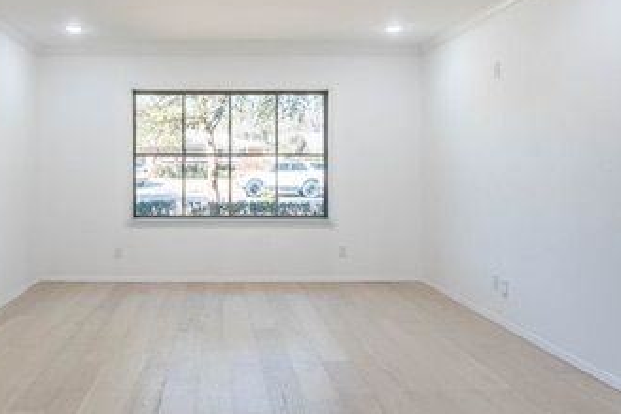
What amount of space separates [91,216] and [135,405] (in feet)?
10.8

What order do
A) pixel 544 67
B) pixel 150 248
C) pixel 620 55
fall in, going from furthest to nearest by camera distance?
pixel 150 248, pixel 544 67, pixel 620 55

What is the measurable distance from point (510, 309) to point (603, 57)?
198 cm

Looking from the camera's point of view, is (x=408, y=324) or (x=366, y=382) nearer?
(x=366, y=382)

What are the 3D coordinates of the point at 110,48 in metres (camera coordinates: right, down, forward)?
(-2.08, -1.65, 5.65)

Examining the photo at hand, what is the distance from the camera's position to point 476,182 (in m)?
5.15

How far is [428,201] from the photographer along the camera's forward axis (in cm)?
621

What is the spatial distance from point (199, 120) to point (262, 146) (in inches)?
28.7

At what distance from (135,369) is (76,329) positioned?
1.01 metres

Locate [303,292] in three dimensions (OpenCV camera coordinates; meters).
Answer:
(-0.10, 0.81, 5.72)

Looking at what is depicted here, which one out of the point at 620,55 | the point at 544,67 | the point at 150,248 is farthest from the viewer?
the point at 150,248

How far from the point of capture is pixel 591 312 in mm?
3739

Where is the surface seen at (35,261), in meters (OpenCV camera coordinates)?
(-2.84, 0.57, 5.61)

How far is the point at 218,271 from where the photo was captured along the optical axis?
6044 millimetres

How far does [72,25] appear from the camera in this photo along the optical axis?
4.76m

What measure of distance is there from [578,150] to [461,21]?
1887 mm

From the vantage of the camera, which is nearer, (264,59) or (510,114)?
(510,114)

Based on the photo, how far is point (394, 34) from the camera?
567 cm

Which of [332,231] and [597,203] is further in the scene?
[332,231]

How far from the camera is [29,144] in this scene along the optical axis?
213 inches

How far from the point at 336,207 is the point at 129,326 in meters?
2.66

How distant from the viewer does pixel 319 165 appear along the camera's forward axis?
6281mm

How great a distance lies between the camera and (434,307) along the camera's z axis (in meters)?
5.32
